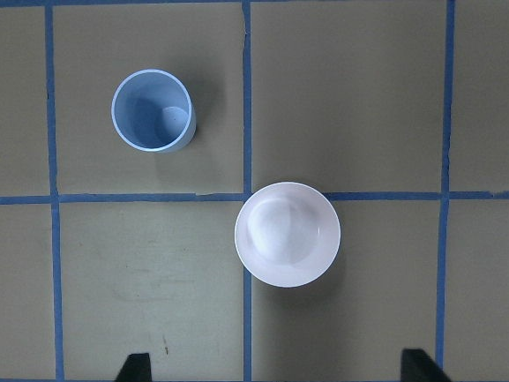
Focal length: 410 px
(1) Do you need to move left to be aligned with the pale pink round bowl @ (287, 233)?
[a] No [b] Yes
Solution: a
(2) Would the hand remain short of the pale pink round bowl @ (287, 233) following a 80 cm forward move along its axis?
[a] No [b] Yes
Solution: a
